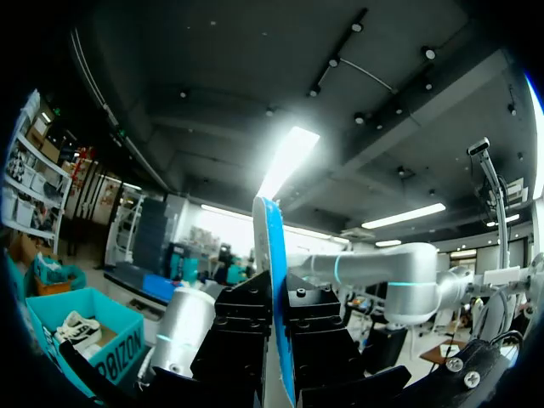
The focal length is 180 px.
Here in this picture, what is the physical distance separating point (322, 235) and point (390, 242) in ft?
7.632

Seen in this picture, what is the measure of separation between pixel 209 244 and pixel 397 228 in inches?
197.70

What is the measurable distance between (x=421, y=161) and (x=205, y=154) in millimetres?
3586

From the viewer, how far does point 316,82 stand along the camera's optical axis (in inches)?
57.05

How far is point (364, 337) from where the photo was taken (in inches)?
58.96

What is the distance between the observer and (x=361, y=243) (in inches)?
195.98

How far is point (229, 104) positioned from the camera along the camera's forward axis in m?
1.929

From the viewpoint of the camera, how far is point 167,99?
1.823 m

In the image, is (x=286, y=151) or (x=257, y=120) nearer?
(x=286, y=151)

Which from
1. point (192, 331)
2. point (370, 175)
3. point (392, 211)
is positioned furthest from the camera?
point (392, 211)

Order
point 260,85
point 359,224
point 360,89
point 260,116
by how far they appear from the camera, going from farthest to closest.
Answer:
point 359,224 > point 260,116 > point 260,85 > point 360,89

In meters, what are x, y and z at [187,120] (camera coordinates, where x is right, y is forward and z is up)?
(-1.326, 2.183, 1.310)

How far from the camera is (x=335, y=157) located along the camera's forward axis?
8.089 feet

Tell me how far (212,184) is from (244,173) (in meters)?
1.324

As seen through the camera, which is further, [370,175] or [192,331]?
[370,175]

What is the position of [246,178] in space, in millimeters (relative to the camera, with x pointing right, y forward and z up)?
(-638, 3618, 614)

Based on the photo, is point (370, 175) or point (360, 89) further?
point (370, 175)

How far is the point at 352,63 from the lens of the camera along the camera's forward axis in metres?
1.110

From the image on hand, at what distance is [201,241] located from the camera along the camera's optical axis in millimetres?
4411

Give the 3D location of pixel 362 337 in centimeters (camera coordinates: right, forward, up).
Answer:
(99.7, 152.8, -149.8)

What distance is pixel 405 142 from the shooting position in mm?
1777

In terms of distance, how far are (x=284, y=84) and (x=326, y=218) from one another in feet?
12.024

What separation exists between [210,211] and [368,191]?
152.55 inches
